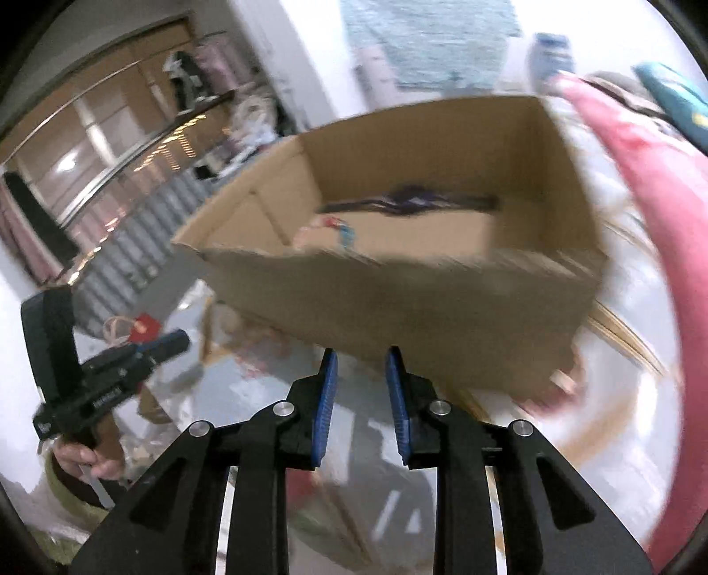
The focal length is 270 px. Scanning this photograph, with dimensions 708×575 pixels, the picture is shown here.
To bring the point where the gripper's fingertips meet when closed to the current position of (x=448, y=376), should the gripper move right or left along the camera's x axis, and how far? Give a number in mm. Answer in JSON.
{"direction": "right", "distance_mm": 48}

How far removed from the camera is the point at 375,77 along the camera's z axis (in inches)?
62.13

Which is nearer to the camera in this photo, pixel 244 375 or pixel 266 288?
pixel 266 288

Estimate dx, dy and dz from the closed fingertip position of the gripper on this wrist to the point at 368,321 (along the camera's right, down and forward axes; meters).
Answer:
(0.002, -0.022, 0.002)

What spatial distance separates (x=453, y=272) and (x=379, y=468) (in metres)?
0.127

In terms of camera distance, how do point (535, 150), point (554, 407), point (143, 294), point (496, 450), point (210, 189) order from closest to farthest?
point (496, 450) → point (554, 407) → point (535, 150) → point (143, 294) → point (210, 189)

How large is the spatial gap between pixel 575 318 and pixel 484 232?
182mm

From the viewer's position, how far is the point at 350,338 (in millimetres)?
165

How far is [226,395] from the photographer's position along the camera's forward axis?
8.40 inches

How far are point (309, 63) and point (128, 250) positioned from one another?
2.086m

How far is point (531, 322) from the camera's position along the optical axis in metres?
0.079

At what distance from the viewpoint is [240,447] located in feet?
0.202

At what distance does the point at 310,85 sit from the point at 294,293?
199.9 cm

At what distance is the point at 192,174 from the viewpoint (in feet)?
6.923

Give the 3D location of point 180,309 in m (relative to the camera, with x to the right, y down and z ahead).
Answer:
(-0.273, 0.027, 0.348)

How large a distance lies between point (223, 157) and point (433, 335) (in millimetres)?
2006

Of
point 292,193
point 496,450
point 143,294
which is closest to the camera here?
point 496,450

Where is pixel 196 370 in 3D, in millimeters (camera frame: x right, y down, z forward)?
(-179, 86, 248)

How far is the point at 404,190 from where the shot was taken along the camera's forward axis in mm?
303

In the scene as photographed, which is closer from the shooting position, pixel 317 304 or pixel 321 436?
pixel 321 436

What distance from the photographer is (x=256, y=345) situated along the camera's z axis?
24.2cm

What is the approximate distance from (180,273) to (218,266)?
2086mm

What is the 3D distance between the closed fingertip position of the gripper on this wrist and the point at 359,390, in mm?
58

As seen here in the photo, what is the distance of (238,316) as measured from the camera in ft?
0.927

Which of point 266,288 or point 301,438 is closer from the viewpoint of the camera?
point 301,438

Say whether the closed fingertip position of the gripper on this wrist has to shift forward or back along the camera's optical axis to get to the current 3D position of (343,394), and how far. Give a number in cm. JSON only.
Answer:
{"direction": "forward", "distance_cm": 5.0}

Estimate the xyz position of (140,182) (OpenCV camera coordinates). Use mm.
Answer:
(-1954, -972, 1688)
